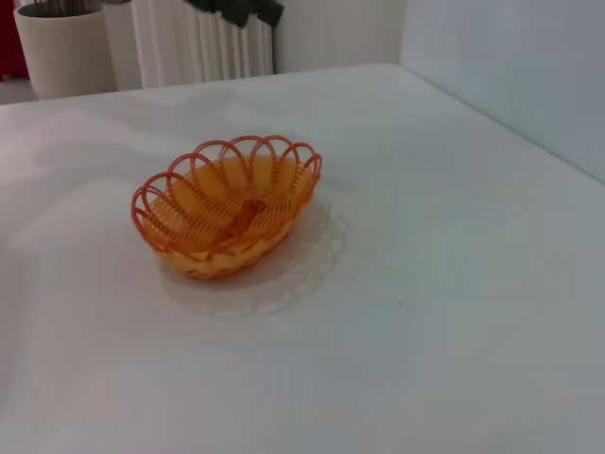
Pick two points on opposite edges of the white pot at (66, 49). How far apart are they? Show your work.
Real span ≈ 25.4 cm
Opposite edges: (24, 55), (107, 42)
Span in pixels = √((107 - 24)² + (55 - 42)²) = 84 px
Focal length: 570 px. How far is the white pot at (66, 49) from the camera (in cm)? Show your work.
Distance from the camera = focal length × real span / span in pixels = 570 × 25.4 / 84 = 172.4 cm
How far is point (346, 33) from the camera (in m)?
1.283
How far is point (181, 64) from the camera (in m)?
1.661
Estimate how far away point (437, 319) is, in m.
0.367
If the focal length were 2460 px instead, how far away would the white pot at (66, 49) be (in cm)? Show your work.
Distance from the camera = focal length × real span / span in pixels = 2460 × 25.4 / 84 = 743.9 cm
